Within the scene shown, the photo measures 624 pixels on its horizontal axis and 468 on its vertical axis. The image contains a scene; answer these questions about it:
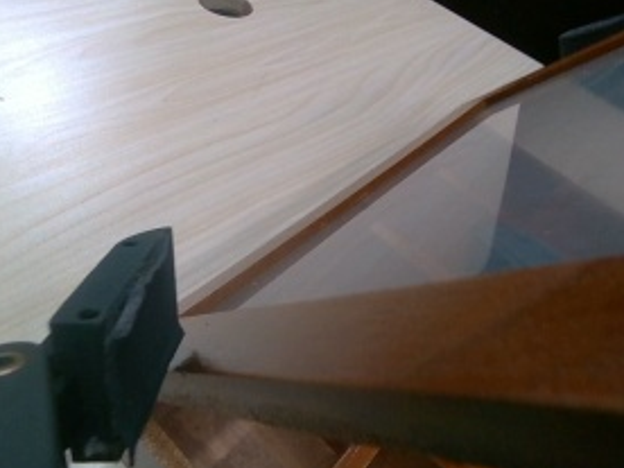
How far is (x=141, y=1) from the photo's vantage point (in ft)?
1.316

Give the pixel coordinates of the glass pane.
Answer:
(584, 163)

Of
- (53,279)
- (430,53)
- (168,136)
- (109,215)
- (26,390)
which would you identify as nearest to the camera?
(26,390)

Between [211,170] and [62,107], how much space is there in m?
0.103

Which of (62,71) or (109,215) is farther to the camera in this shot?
(62,71)

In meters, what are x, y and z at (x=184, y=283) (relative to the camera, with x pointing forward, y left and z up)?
(0.236, 0.063, -0.024)

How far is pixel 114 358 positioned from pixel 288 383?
0.086 ft

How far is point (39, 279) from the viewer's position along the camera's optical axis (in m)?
0.215

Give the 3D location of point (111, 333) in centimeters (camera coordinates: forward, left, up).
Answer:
(7.2, 3.0, -1.5)

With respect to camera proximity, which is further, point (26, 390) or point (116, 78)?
point (116, 78)

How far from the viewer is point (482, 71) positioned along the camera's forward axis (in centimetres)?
48.3

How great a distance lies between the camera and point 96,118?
0.964 feet

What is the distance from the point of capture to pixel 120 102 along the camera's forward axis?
0.309 metres

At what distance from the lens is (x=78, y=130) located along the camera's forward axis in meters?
0.283

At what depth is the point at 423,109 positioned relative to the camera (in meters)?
0.406

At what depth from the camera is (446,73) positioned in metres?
0.459

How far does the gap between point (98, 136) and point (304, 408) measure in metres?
0.262
